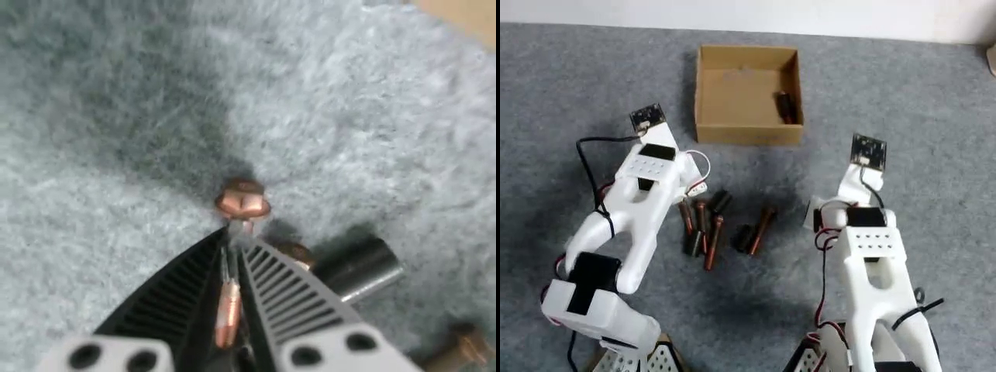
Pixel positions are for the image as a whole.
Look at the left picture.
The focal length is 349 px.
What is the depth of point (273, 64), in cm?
12.0
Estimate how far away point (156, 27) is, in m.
0.114
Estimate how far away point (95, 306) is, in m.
0.142
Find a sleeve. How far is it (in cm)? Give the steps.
Pixel: (360, 267)
Endpoints: (346, 247), (370, 293)
Apparent span = √((370 − 346)² + (293 − 247)²) = 52 px
True span ≈ 2.0 cm
Depth = focal length × true span ÷ apparent span = 349 × 2.0 ÷ 52 = 13.4 cm
